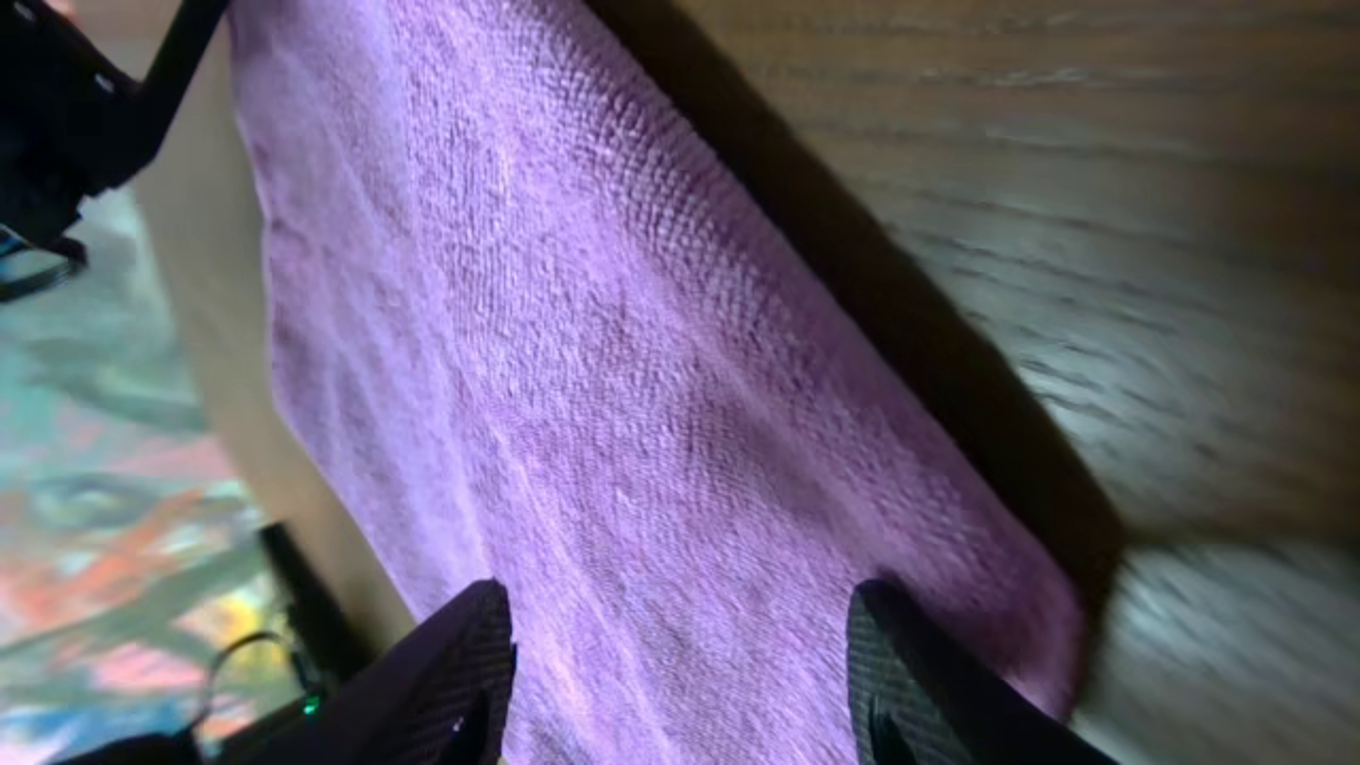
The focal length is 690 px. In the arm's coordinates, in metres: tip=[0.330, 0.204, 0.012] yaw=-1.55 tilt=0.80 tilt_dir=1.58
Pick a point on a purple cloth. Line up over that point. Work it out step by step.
Purple cloth: at (610, 426)
Going straight down, the gripper lands at: (764, 567)
Offset right in the picture ≈ -0.036 m
Offset up in the picture ≈ 0.012 m
Picture right, in the arm's axes = (cos(yaw), sin(yaw)) = (cos(-1.55), sin(-1.55)) = (0.021, -1.000)
Picture up, in the arm's axes = (-sin(yaw), cos(yaw)) = (1.000, 0.021)
Move = offset right · picture right + offset up · picture up = -0.036 · (0.021, -1.000) + 0.012 · (1.000, 0.021) = (0.011, 0.036) m
Goal = tip + move = (0.330, 0.204) + (0.011, 0.036) = (0.341, 0.240) m
Distance to move = √(0.011² + 0.036²) = 0.038 m
Already lined up (within 0.02 m)? 0.038 ≥ 0.02, so no
